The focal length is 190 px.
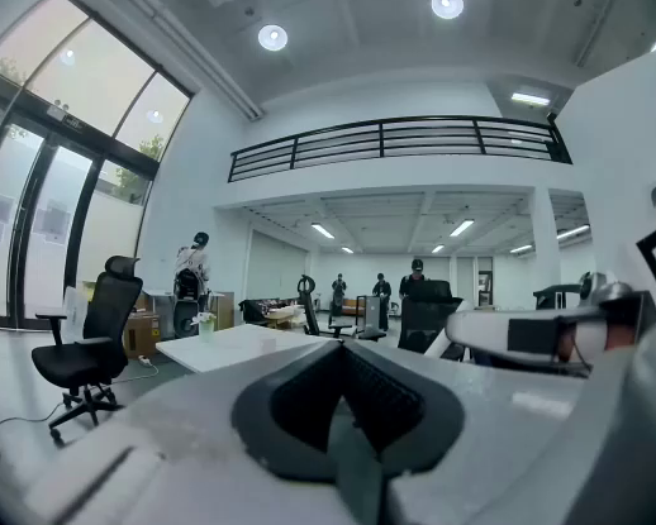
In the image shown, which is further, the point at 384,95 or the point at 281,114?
the point at 281,114

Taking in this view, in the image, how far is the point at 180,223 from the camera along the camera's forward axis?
285.7cm

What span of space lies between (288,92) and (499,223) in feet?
17.764

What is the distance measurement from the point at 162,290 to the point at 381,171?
12.655 feet

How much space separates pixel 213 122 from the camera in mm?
3023

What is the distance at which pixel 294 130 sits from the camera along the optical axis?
3.235 metres

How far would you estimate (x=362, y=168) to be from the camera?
2.414 metres

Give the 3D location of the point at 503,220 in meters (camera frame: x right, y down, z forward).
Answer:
(3.651, -0.791, 3.059)

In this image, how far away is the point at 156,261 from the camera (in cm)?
253.8

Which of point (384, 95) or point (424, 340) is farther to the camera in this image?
point (384, 95)

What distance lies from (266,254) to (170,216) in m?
2.651

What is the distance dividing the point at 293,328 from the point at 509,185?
17.730 ft

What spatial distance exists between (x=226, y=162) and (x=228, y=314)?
3.223 m

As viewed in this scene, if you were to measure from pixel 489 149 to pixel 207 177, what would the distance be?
4.923m

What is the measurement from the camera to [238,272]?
13.643ft

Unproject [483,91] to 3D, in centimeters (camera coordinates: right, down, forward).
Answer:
(274.1, -294.8, 199.1)

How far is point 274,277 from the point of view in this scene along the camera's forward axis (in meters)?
5.374

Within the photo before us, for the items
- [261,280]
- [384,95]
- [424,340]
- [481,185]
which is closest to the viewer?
[424,340]

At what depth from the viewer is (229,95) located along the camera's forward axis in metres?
2.967

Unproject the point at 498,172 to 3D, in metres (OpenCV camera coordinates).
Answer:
(2.216, -1.121, 1.803)

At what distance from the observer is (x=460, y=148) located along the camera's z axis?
216.1 cm

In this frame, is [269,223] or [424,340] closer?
[424,340]

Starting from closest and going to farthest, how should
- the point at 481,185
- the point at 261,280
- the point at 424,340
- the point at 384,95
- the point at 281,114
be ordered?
the point at 424,340 → the point at 481,185 → the point at 384,95 → the point at 281,114 → the point at 261,280
